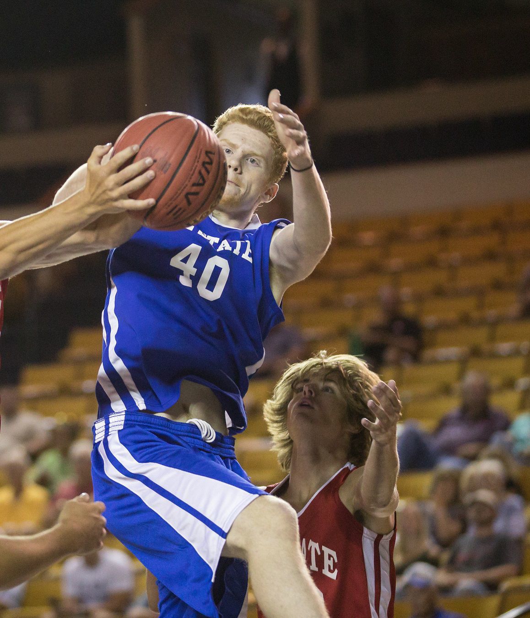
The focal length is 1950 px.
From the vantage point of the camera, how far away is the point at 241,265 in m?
5.88

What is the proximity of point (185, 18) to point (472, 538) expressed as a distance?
2061 cm

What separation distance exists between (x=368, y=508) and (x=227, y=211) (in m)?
1.03

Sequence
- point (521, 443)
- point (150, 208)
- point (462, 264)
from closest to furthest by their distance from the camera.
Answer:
point (150, 208)
point (521, 443)
point (462, 264)

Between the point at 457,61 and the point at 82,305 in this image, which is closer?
the point at 82,305

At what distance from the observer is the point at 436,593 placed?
9852 mm

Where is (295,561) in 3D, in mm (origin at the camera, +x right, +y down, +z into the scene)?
(75, 618, 4770)

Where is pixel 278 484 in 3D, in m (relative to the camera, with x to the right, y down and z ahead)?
(0.05, 0.61, 6.73)

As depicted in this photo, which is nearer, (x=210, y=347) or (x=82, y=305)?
(x=210, y=347)

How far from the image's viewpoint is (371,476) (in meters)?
5.80

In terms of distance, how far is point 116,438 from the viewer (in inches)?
214

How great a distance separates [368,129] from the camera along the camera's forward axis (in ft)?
100

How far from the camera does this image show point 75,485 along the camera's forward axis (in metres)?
14.4

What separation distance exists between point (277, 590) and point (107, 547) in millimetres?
8613

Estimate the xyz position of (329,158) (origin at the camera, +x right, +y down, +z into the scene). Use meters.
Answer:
(1.00, -2.33, 30.25)

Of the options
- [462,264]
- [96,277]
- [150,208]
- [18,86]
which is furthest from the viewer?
[18,86]

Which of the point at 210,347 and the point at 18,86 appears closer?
the point at 210,347

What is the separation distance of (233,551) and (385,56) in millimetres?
28237

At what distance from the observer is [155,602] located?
6.46m

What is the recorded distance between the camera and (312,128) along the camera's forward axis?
98.1 feet

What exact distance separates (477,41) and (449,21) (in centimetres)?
123

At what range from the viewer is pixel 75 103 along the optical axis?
119ft

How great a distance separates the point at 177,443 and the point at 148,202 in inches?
29.7
